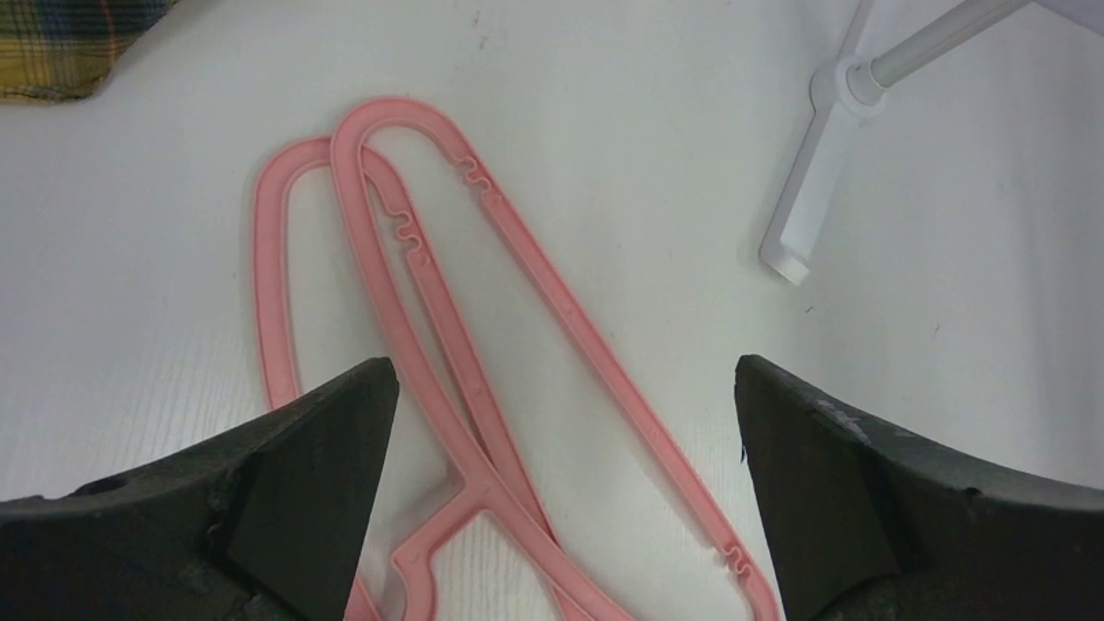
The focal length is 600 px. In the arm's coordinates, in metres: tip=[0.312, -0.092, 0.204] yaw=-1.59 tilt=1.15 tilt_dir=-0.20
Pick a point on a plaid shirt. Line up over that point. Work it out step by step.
Plaid shirt: pixel (67, 11)
Going straight down, the gripper lands at: (439, 404)
Gap right in the image ≈ -0.176 m
Gap up in the image ≈ 0.167 m
Image right, in the arm's axes = (cos(yaw), sin(yaw)) = (cos(-1.59), sin(-1.59)) = (-0.019, -1.000)
Image up, in the arm's axes = (-sin(yaw), cos(yaw)) = (1.000, -0.019)
Move = gap right * image right + gap up * image up = -0.176 * (-0.019, -1.000) + 0.167 * (1.000, -0.019) = (0.170, 0.173) m
Goal = tip + move = (0.312, -0.092) + (0.170, 0.173) = (0.482, 0.081) m
Distance to move = sqrt(0.170^2 + 0.173^2) = 0.243 m
Already lined up (within 0.02 m)? 0.243 >= 0.02, so no
